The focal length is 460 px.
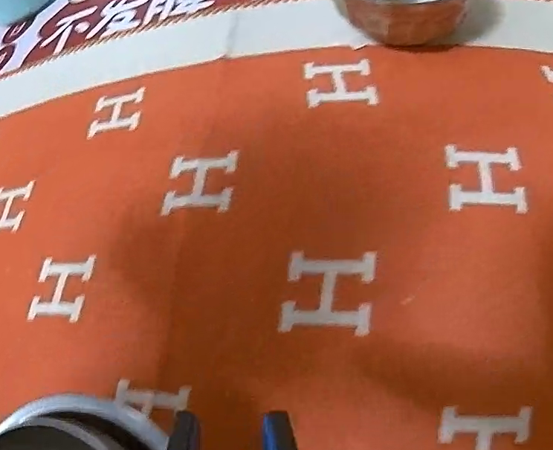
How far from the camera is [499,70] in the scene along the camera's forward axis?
27.9cm

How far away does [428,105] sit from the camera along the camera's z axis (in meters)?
0.275

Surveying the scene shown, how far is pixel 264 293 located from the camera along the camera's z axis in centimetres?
23.8

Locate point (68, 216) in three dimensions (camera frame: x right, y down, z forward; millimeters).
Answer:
(-147, -10, 300)

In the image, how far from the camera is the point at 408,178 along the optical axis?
253 mm

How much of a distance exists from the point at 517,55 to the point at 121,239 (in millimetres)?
307

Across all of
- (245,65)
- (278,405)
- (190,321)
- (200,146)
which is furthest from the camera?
(245,65)

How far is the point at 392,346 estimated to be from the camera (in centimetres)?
21.0

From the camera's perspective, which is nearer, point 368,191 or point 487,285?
point 487,285

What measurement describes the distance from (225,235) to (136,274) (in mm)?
59

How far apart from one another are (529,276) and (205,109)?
235mm

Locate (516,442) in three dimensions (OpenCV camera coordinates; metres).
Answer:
(0.116, 0.095, 0.173)

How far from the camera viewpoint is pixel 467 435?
181mm

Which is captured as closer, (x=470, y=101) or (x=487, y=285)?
(x=487, y=285)

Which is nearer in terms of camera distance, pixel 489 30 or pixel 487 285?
pixel 487 285

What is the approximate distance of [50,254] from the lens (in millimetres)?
288

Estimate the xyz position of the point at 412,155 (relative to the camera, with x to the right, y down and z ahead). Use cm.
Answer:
(8.0, -4.3, 26.0)

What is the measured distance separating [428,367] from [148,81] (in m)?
0.296

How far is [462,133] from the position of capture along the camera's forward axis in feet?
0.852

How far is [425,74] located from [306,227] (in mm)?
142

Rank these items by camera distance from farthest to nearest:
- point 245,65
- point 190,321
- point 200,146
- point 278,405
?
1. point 245,65
2. point 200,146
3. point 190,321
4. point 278,405

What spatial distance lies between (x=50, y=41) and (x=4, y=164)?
18.2 centimetres

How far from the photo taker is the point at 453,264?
0.730 feet
